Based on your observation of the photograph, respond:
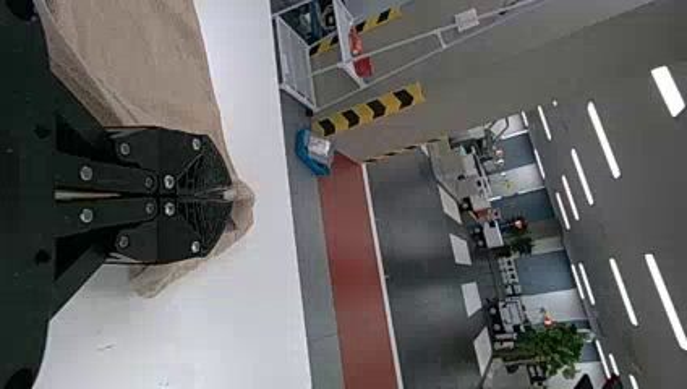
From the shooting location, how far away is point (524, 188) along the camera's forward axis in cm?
1248.2

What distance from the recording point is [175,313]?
0.336 meters

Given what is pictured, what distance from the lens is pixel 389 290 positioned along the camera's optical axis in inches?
123.28

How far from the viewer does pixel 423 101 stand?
2243 mm

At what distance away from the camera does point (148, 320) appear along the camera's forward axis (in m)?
0.312

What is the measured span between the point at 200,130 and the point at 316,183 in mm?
1996

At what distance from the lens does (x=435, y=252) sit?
5017 mm

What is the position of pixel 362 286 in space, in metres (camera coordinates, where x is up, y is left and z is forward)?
(-0.701, -0.101, 2.653)

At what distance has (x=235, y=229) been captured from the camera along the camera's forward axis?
1.351 feet

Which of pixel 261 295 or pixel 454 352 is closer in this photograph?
pixel 261 295

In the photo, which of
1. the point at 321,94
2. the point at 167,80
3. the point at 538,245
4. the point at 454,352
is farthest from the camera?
the point at 538,245

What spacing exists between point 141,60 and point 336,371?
2.036m

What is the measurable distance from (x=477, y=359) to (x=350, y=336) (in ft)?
14.512

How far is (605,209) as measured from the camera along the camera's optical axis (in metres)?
6.406

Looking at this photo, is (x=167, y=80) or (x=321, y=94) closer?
(x=167, y=80)

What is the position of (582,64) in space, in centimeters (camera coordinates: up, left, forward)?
(77.9, -141.1, 210.4)

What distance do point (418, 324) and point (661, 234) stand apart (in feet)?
10.918

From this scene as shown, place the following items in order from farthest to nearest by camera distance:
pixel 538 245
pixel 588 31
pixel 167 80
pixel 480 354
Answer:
pixel 538 245 → pixel 480 354 → pixel 588 31 → pixel 167 80

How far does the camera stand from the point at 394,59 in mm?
2309

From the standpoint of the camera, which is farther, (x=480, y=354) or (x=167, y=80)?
(x=480, y=354)

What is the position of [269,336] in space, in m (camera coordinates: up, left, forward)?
(-0.179, 0.099, 0.439)

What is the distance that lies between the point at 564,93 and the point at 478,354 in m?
4.996

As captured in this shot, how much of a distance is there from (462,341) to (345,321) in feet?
11.714
